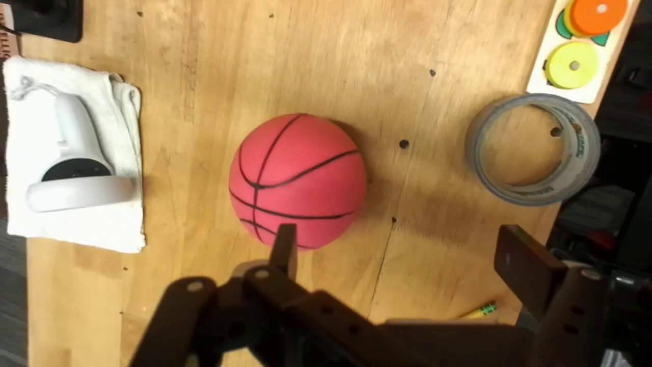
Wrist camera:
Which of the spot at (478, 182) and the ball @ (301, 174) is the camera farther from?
The spot at (478, 182).
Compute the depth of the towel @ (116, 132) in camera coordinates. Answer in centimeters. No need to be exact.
41 centimeters.
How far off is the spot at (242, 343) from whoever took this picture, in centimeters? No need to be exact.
12 centimeters.
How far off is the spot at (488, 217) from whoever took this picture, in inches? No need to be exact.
14 inches.
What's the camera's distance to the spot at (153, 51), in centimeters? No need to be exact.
40 centimeters.
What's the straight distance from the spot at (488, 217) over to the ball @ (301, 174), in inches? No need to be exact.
8 inches.
